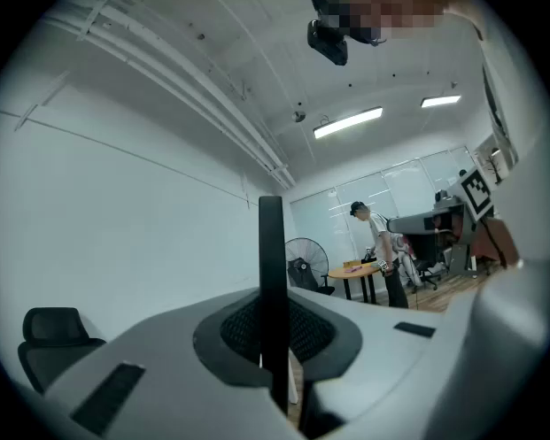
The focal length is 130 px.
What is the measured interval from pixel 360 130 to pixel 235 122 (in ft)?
10.647

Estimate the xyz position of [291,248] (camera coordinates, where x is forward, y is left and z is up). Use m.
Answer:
(1.937, -0.248, -0.419)

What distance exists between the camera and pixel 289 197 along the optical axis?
3.354 metres

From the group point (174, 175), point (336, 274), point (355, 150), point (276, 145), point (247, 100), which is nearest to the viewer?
point (174, 175)

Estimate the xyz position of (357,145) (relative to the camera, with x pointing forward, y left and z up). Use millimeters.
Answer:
(2781, -2063, 1854)

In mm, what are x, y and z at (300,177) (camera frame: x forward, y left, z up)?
(3299, -660, 1090)

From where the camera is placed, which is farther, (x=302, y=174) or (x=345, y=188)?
(x=302, y=174)

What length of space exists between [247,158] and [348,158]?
2385mm

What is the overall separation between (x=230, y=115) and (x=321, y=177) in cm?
246.1

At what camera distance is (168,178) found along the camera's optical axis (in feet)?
3.177

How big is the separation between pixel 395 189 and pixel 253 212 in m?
3.096

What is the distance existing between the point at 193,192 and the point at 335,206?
276.6 cm

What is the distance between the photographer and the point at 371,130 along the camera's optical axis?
2638mm

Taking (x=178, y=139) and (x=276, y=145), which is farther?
(x=276, y=145)

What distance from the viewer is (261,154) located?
197.8cm

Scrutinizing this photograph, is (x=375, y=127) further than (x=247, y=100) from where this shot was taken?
Yes

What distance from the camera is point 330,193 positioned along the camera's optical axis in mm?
2966

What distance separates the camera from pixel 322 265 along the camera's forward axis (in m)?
1.829

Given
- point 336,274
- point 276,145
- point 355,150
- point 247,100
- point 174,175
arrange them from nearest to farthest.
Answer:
1. point 174,175
2. point 247,100
3. point 336,274
4. point 276,145
5. point 355,150

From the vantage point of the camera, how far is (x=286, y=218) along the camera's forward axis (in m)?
3.267

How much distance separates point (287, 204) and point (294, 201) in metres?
0.192

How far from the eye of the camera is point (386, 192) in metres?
2.444

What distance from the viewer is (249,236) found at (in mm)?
1877
